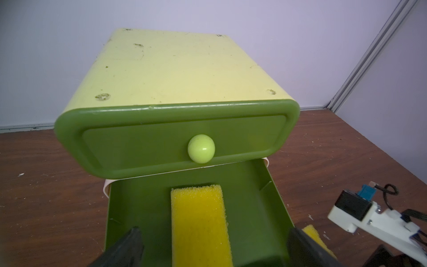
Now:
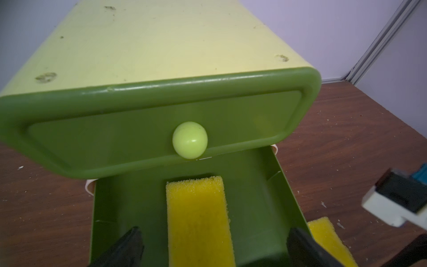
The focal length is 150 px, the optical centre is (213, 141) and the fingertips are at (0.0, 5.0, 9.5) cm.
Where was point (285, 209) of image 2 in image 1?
[275, 215]
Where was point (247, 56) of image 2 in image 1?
[244, 89]
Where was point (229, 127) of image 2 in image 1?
[230, 140]
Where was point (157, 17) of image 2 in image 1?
[174, 54]
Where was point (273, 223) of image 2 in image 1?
[266, 229]
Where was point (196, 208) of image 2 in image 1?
[198, 213]
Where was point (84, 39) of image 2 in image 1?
[122, 68]
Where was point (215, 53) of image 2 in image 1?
[221, 85]
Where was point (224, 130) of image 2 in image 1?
[228, 143]
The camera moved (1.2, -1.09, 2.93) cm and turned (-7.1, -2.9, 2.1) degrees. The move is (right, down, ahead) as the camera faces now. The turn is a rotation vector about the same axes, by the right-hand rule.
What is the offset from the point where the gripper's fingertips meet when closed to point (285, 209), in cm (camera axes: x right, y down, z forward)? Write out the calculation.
Match in image 1: (275, 215)
Lens distortion: small
Corrected for the turn = (275, 215) rotated by (7.1, 2.9, -2.1) degrees = (283, 192)
Shift in y = 192 - 209 = -17 px
Pixels from centre = 192 - 141 = 51 px
Depth = (focal length * move down - pixels from centre * move ahead) / shift = (150 * (-1.09) - 51 * 2.93) / (-17) = (-163.5 - 149.43) / (-17) = -312.93 / (-17) = 18.4 cm
Right of the camera ≈ 8.8 cm
Down from the camera ≈ 7.8 cm
From the fingertips = (right, down, depth) - fingertips = (8.8, 7.8, 18.4) - (0.0, 5.0, 9.5) = (8.8, 2.8, 8.9) cm
Is that point where the fingertips would close? no
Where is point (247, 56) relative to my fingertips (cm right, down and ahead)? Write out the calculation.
Match in image 1: (244, 89)
Lens distortion: small
Corrected for the turn = (244, 89) rotated by (7.1, 2.9, -2.1) degrees = (252, 65)
Shift in y = 65 - 56 = 9 px, too small to triangulate
Estimated depth ≈ 10.5 cm
Right of the camera ≈ 2.4 cm
Down from the camera ≈ -5.6 cm
From the fingertips = (right, down, depth) - fingertips = (2.4, -5.6, 10.5) - (0.0, 5.0, 9.5) = (2.4, -10.6, 1.0) cm
Is that point where the fingertips would close? no
